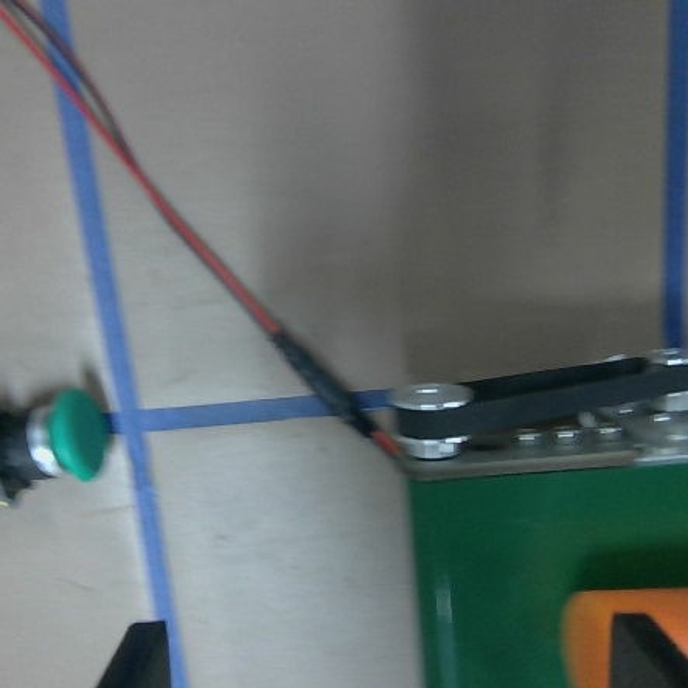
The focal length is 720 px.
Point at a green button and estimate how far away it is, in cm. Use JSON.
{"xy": [76, 426], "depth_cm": 28.6}
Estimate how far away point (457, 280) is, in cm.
30.4
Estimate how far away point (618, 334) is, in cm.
31.2
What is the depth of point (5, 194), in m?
0.289
